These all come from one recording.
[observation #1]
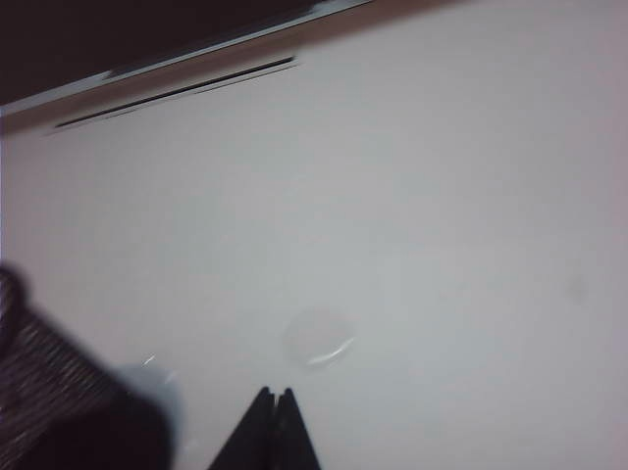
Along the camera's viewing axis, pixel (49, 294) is 320 mm out.
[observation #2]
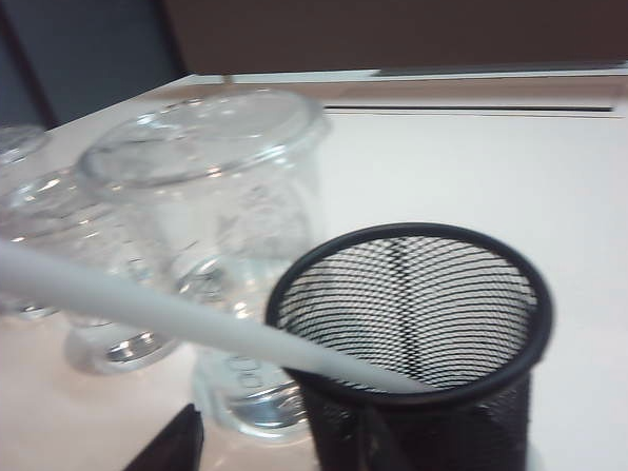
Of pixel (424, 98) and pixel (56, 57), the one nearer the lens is pixel (424, 98).
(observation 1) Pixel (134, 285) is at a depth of 296 mm.
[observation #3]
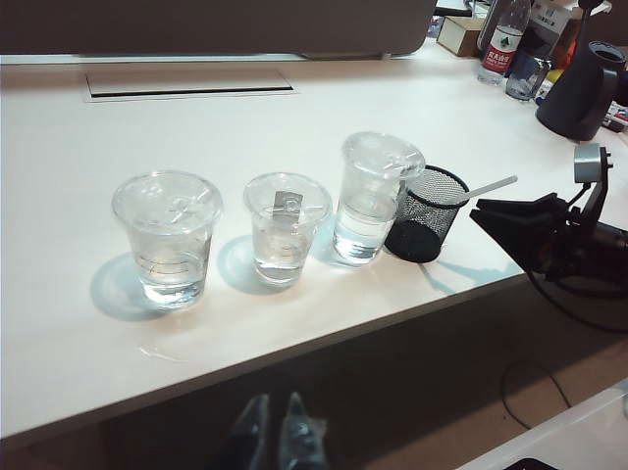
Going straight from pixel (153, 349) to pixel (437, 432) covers 995 mm.
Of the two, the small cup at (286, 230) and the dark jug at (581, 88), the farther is the dark jug.
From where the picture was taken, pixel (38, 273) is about 478 mm away.
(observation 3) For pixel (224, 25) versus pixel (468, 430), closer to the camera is pixel (224, 25).
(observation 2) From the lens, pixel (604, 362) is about 233 mm away.
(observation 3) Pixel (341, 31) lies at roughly 1028 mm from the camera.
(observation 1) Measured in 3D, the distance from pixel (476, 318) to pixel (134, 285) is 215 mm.
